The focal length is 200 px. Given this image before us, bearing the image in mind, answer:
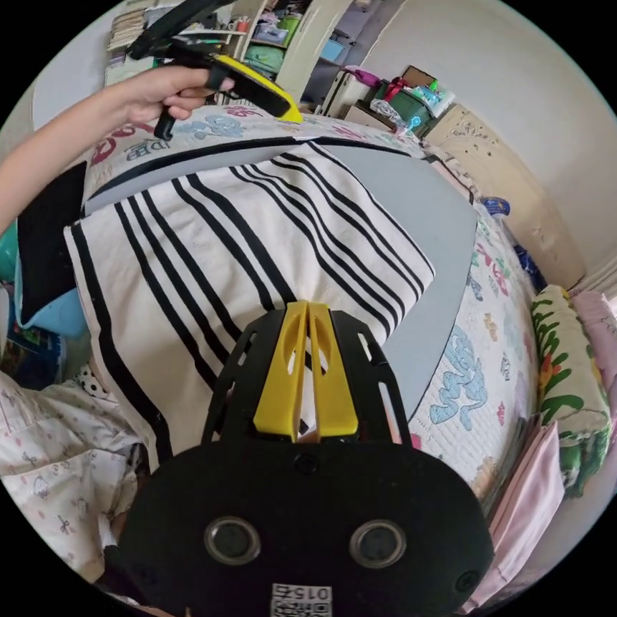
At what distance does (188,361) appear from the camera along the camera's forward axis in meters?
0.149

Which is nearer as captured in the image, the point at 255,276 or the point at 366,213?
the point at 255,276

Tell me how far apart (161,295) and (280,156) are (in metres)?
0.330

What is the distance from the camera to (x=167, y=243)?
182 millimetres

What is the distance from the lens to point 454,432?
0.257 meters

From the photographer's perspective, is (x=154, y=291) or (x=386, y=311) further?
(x=386, y=311)

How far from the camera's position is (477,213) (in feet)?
3.603

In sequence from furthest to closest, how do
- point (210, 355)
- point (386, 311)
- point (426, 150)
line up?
point (426, 150), point (386, 311), point (210, 355)

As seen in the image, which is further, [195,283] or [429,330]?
[429,330]

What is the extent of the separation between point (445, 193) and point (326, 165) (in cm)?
93.3

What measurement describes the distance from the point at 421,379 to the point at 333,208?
293 mm

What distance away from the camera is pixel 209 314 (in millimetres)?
171

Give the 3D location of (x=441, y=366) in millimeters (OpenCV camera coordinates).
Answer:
(230, 100, 298)

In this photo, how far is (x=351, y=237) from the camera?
27.7 cm

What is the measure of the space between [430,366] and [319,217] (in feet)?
0.932

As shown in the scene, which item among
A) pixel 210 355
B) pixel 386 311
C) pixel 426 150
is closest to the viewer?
pixel 210 355

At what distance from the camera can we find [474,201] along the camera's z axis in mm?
1277

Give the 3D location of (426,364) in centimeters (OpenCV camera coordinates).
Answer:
(18.2, 8.7, 27.6)

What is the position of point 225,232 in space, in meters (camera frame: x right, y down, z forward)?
(-0.092, -0.085, 0.205)

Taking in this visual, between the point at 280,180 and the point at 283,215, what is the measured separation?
90 mm

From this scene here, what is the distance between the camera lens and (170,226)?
19.1cm

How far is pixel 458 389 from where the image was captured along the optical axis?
298mm

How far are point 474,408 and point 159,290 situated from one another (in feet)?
1.763
